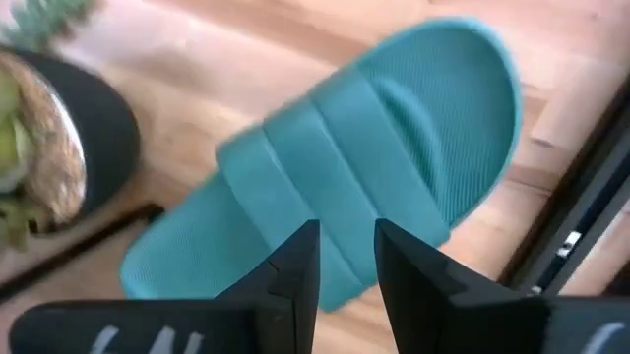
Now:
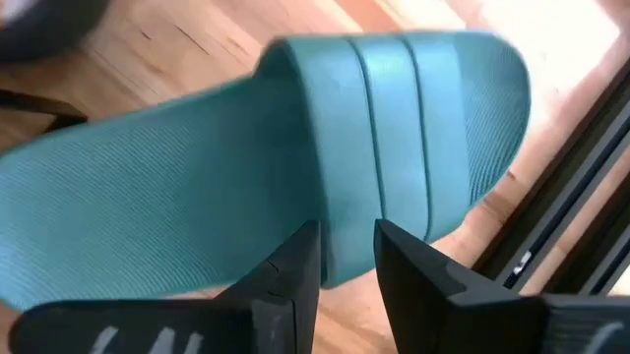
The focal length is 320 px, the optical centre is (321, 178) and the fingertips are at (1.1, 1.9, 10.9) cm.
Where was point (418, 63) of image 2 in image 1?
[327, 114]
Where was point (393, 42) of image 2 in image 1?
[304, 109]
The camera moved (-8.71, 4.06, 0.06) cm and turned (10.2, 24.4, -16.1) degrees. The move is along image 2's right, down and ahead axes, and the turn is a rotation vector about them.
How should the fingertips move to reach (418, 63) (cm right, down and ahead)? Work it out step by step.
Match in image 1: (327, 114)
Lens distortion: small
Corrected for the turn = (327, 114) rotated by (-10.2, -24.4, 16.1) degrees = (197, 154)
Parallax in x = 197 - 418 = -221 px
Pixels from centre = 197 - 321 = -124 px
Depth = (focal length * move right - pixels from centre * move ahead) / parallax = (320 * (-8.71) - (-124) * 0.06) / (-221) = (-2787.2 - (-7.44)) / (-221) = -2779.76 / (-221) = 12.6 cm
Right of the camera = (x - centre x) * depth / focal length = (418 - 321) * 12.6 / 320 = 3.8 cm
Down from the camera = (y - centre y) * depth / focal length = (63 - 178) * 12.6 / 320 = -4.5 cm
From the fingertips = (right, down, depth) - fingertips = (3.8, -4.5, 12.6) - (1.1, 1.9, 10.9) = (2.7, -6.4, 1.7) cm
Between the fingers? no
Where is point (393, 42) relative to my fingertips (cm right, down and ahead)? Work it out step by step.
Match in image 1: (304, 109)
Lens distortion: small
Corrected for the turn = (304, 109) rotated by (-10.2, -24.4, 16.1) degrees = (173, 140)
Parallax in x = 173 - 393 = -220 px
Pixels from centre = 173 - 321 = -148 px
Depth = (focal length * move right - pixels from centre * move ahead) / parallax = (320 * (-8.71) - (-148) * 0.06) / (-220) = (-2787.2 - (-8.88)) / (-220) = -2778.32 / (-220) = 12.6 cm
Right of the camera = (x - centre x) * depth / focal length = (393 - 321) * 12.6 / 320 = 2.8 cm
Down from the camera = (y - centre y) * depth / focal length = (42 - 178) * 12.6 / 320 = -5.4 cm
From the fingertips = (right, down, depth) - fingertips = (2.8, -5.4, 12.6) - (1.1, 1.9, 10.9) = (1.7, -7.3, 1.7) cm
Between the fingers? no
